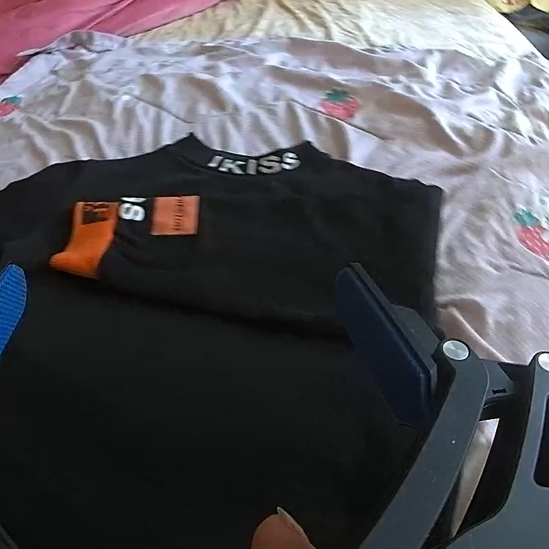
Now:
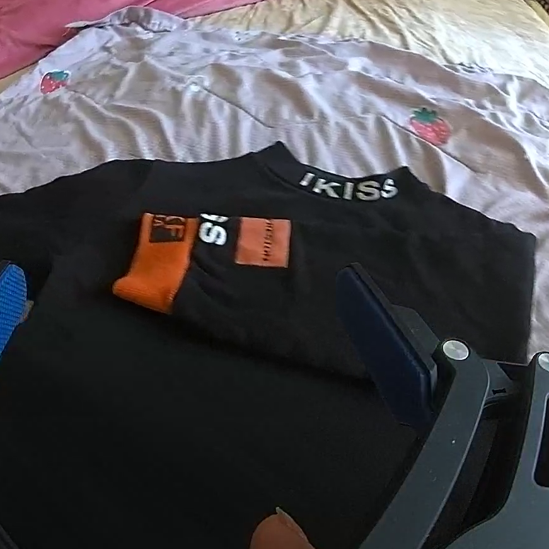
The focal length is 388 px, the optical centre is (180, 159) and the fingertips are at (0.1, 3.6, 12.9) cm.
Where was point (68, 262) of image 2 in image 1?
[17, 247]
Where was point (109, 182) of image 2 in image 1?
[50, 181]
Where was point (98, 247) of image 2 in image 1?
[41, 233]
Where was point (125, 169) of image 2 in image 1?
[64, 169]
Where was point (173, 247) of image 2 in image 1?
[99, 225]
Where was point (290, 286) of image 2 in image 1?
[198, 248]
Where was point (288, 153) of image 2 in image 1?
[199, 142]
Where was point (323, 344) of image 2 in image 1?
[226, 292]
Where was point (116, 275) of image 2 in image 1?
[53, 252]
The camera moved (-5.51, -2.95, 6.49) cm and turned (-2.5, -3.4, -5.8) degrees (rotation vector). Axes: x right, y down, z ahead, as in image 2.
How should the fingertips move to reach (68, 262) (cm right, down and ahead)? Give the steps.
In image 1: (17, 247)
Lens distortion: noticeable, but triangulation still works here
With the camera's turn undone = (17, 247) rotated by (2.5, 3.4, 5.8) degrees = (38, 212)
Parallax in y = 212 - 262 = -50 px
Pixels from centre = 212 - 159 = 53 px
Depth = (focal length * move down - pixels from centre * move ahead) / parallax = (388 * (-2.95) - 53 * 6.49) / (-50) = (-1144.6 - 343.97) / (-50) = -1488.57 / (-50) = 29.8 cm
Right of the camera ≈ -9.1 cm
Down from the camera ≈ 8.4 cm
From the fingertips = (right, down, depth) - fingertips = (-9.1, 8.4, 29.8) - (0.1, 3.6, 12.9) = (-9.2, 4.8, 16.9) cm
Is that point where the fingertips would close? no
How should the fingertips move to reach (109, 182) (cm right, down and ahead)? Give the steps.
In image 1: (50, 181)
Lens distortion: too large to triangulate
Depth ≈ 37.8 cm
Right of the camera = (x - centre x) * depth / focal length = (109 - 180) * 37.8 / 388 = -6.9 cm
Down from the camera = (y - centre y) * depth / focal length = (182 - 159) * 37.8 / 388 = 2.2 cm
From the fingertips = (right, down, depth) - fingertips = (-6.9, 2.2, 37.8) - (0.1, 3.6, 12.9) = (-7.0, -1.4, 24.9) cm
Is that point where the fingertips would close? no
